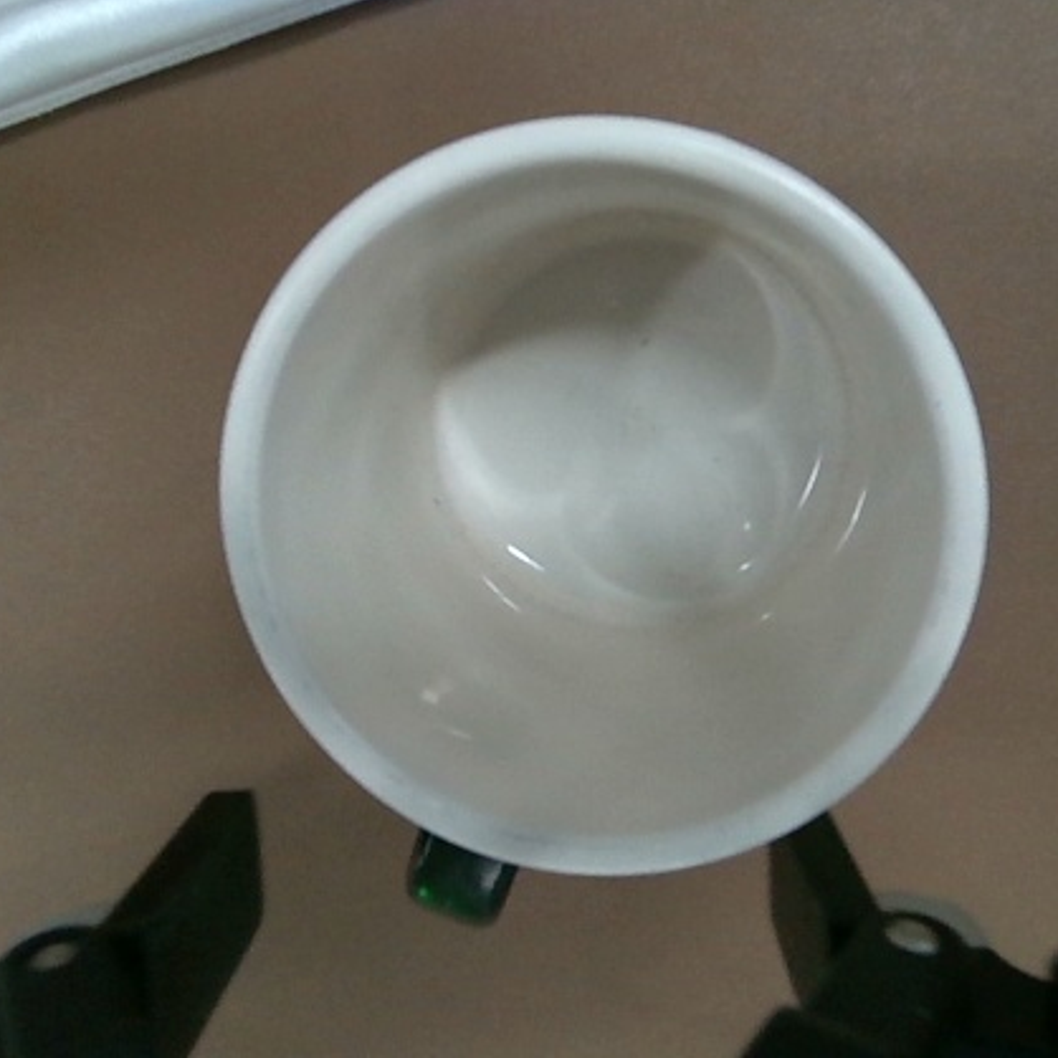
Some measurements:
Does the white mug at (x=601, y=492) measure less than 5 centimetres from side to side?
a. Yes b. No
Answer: b
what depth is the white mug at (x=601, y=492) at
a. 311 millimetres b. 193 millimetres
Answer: b
